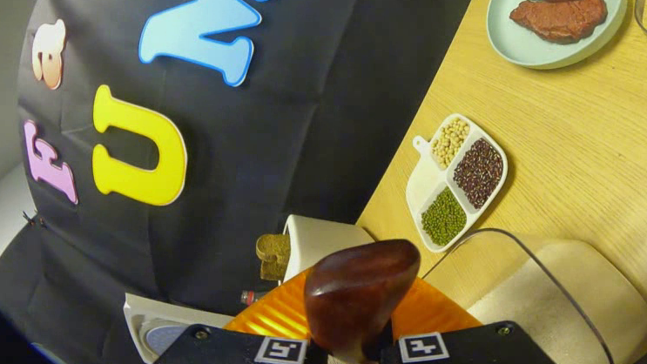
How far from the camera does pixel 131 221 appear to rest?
0.74 m

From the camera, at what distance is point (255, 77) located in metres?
0.53

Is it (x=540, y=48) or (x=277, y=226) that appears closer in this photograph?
(x=540, y=48)

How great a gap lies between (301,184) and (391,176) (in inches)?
9.01

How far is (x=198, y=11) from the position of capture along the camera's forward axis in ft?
1.47

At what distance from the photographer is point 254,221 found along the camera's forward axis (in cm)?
72.0

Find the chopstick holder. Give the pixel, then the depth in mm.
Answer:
[321,238], 412 mm

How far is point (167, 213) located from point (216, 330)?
0.77 metres

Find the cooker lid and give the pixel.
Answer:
[163,333]

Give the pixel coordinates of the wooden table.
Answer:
[600,158]

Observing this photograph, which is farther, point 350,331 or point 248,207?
point 248,207

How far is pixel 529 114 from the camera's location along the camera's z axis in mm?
221

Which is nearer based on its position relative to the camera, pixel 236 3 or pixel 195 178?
pixel 236 3

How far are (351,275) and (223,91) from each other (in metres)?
0.58

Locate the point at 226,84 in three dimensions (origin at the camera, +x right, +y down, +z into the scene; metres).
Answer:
(-0.210, -0.225, 0.539)

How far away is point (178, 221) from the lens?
73.1cm

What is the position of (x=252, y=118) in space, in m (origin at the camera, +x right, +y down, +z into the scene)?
(-0.156, -0.149, 0.577)

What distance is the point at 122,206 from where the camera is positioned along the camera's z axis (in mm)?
717

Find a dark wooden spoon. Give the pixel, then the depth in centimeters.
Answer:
(360, 297), 7.0 centimeters

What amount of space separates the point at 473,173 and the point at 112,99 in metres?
0.78

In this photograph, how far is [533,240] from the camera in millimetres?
186
